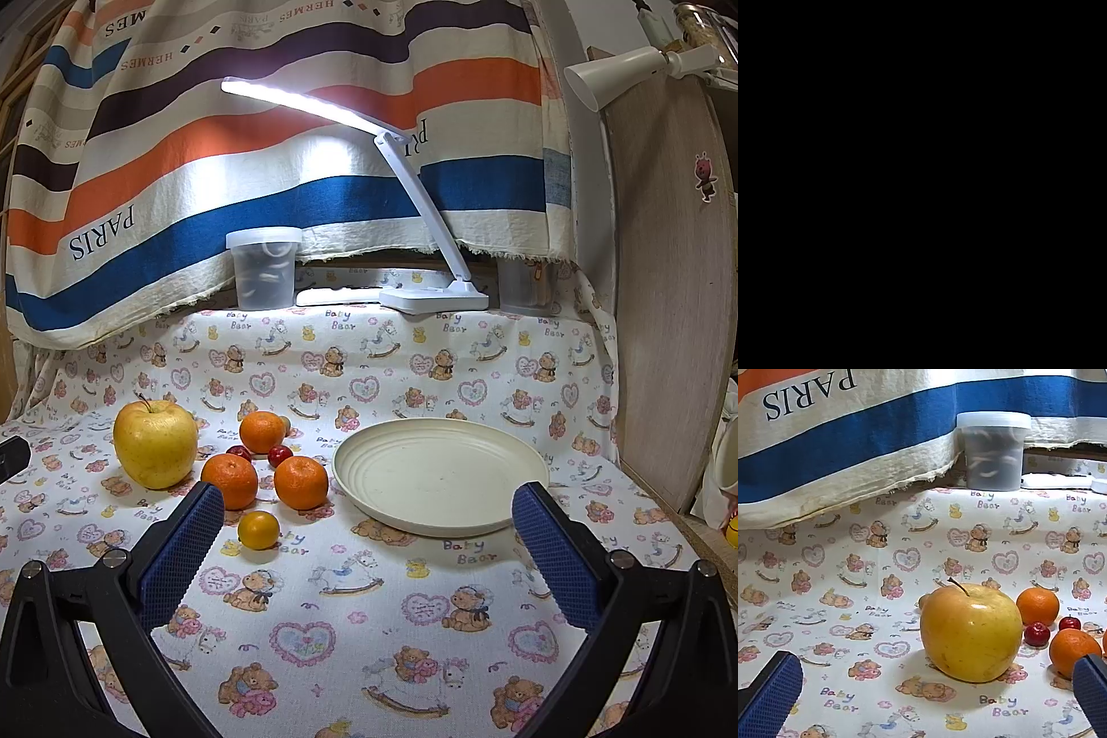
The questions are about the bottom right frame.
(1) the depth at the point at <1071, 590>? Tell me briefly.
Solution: Roughly 41.1 cm from the viewpoint.
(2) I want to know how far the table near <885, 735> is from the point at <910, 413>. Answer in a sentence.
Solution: They're about 33.5 cm apart.
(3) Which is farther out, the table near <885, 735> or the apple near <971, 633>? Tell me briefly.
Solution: Looks like the apple.
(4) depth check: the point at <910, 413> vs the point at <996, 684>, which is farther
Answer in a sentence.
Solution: I think the point at <910, 413>.
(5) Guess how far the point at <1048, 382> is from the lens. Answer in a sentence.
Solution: I'd say 38.5 cm.
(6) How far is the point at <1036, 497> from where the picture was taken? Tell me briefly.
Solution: About 39.7 cm.
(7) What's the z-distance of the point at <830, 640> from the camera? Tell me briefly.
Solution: About 32.7 cm from the camera.
